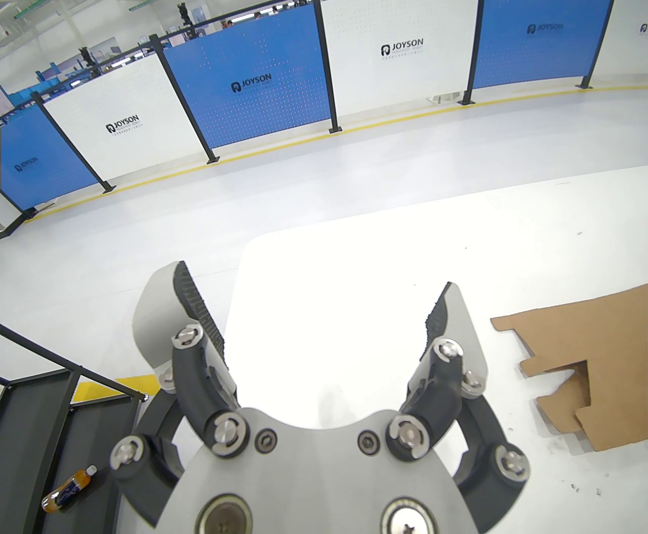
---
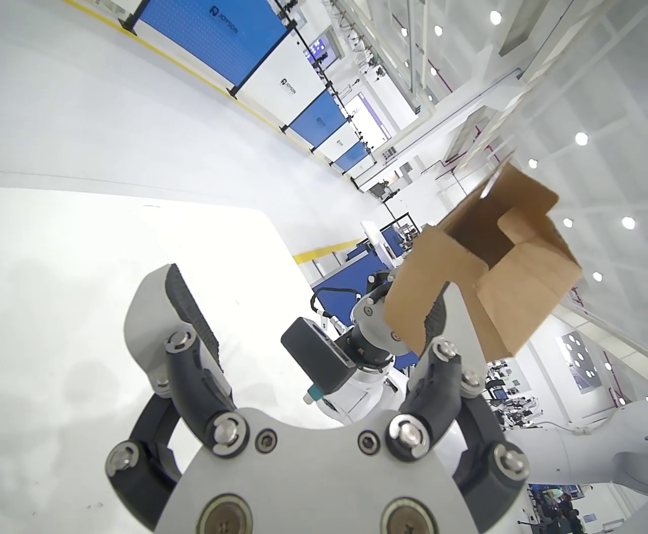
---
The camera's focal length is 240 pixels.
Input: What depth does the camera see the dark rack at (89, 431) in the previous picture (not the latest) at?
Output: Looks like 0.87 m.
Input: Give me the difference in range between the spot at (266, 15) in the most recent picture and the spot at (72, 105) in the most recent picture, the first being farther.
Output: Close to 1.23 m.
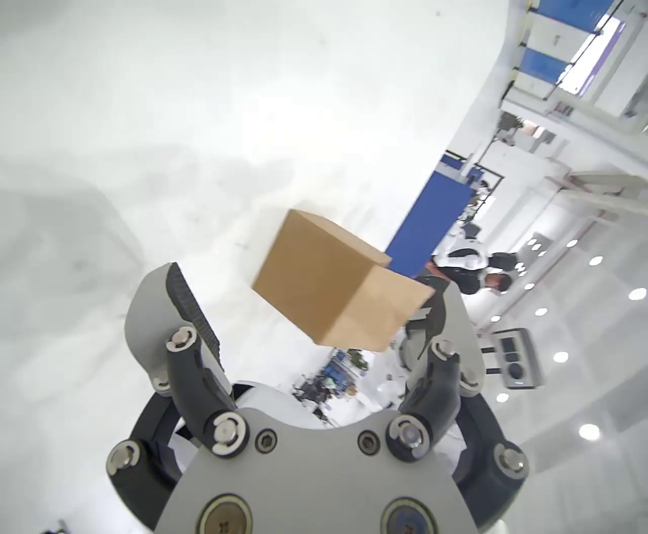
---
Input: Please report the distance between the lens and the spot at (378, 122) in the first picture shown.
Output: Depth: 2.55 m.
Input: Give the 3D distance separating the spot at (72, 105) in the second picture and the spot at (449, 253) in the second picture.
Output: Around 1.92 m, point to point.
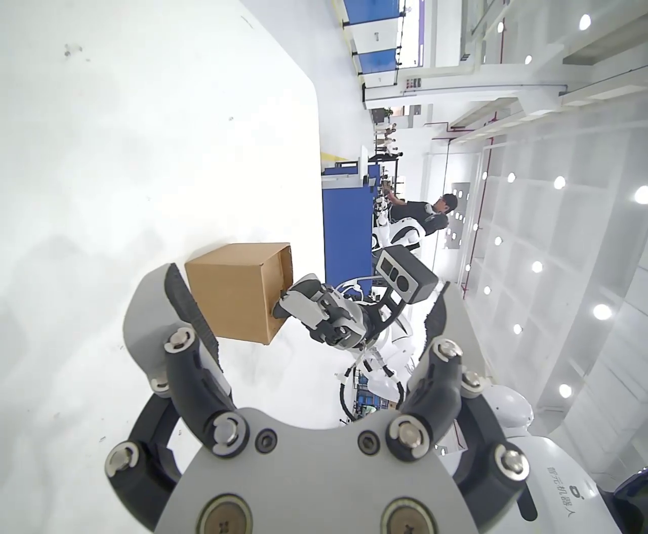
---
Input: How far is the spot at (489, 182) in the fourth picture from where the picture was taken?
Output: Around 6.57 m.
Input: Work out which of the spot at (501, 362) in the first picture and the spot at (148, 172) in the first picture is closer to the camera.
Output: Should be the spot at (501, 362) in the first picture.
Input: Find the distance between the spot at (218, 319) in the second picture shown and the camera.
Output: I'd estimate 0.41 m.
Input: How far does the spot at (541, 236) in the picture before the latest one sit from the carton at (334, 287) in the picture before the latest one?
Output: roughly 8.16 m
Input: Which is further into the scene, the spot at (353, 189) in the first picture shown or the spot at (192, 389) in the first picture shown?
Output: The spot at (353, 189) in the first picture shown is more distant.
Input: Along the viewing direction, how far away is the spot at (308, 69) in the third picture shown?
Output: Its depth is about 0.12 m.
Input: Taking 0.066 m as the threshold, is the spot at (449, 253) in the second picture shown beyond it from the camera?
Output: yes
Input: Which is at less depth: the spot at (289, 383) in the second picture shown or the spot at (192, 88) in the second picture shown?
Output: The closer one is the spot at (289, 383) in the second picture shown.
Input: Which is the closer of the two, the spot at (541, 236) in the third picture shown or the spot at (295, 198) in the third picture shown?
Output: The nearer one is the spot at (295, 198) in the third picture shown.
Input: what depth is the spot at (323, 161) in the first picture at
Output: It's about 2.20 m away.
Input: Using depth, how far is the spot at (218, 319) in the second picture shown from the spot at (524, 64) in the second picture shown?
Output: I'd say 6.92 m.
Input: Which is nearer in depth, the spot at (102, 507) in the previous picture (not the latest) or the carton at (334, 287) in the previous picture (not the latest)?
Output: The nearer one is the carton at (334, 287) in the previous picture (not the latest).
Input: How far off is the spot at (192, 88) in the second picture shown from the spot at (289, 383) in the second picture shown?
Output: 3.05 m or so.
